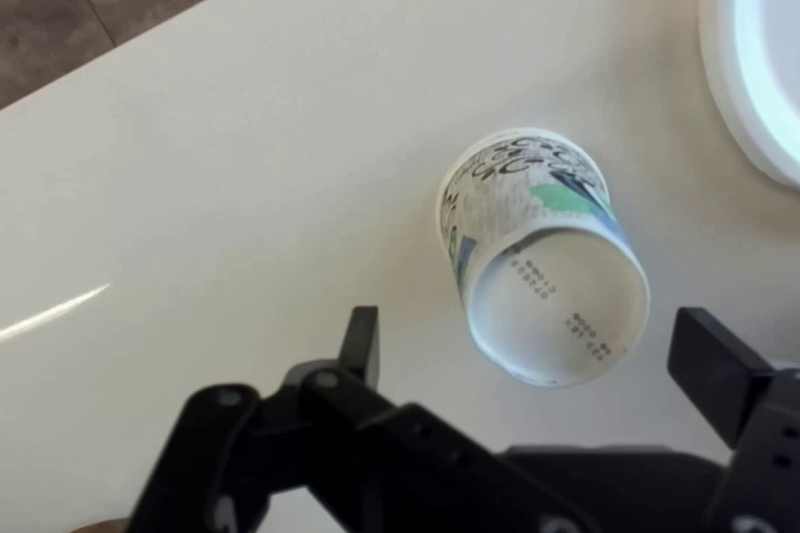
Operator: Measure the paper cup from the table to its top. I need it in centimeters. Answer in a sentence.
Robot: In this pose, the height of the paper cup is 13.3cm.
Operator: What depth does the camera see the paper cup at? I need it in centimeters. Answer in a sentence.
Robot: From the lens, the paper cup is about 17.3cm away.
